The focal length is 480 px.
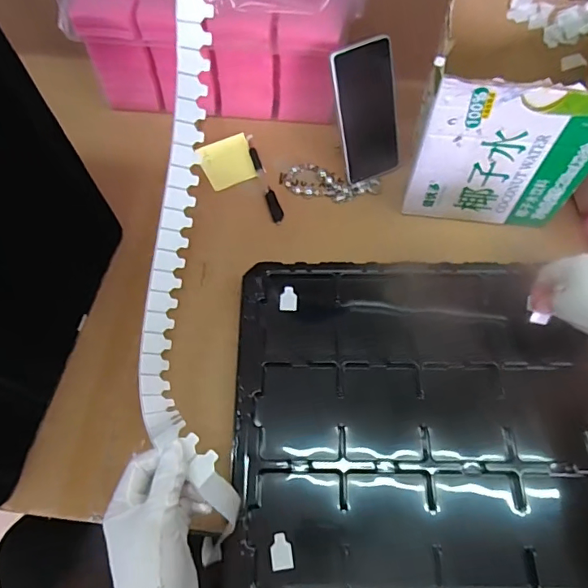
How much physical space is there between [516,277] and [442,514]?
259 millimetres

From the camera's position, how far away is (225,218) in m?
0.61

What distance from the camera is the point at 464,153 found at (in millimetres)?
514

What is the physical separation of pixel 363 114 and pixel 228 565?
0.51 m

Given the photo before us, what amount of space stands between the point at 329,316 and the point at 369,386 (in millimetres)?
88

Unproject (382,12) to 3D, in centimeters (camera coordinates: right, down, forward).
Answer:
(12.8, -41.0, 70.1)

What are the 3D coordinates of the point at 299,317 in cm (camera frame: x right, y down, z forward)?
(0.6, 2.6, 53.6)

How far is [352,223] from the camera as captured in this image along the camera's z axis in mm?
628

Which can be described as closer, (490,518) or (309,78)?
(490,518)

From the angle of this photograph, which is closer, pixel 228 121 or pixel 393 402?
pixel 393 402

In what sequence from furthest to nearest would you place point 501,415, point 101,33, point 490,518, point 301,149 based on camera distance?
point 301,149, point 101,33, point 501,415, point 490,518

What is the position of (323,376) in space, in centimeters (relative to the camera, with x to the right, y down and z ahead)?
(3.1, 8.5, 49.8)

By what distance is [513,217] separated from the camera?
592 millimetres

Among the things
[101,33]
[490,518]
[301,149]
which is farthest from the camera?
[301,149]

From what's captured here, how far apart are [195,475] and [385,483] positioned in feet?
0.61

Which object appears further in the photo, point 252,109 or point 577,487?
point 252,109

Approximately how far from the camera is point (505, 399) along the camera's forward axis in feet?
1.60

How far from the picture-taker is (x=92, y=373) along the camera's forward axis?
537 millimetres

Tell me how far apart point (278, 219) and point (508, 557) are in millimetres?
433

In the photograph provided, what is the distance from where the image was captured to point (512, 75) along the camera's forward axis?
563 mm

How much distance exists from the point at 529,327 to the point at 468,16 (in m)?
0.34

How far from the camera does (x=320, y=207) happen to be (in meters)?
0.62

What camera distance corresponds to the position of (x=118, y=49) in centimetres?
61.1
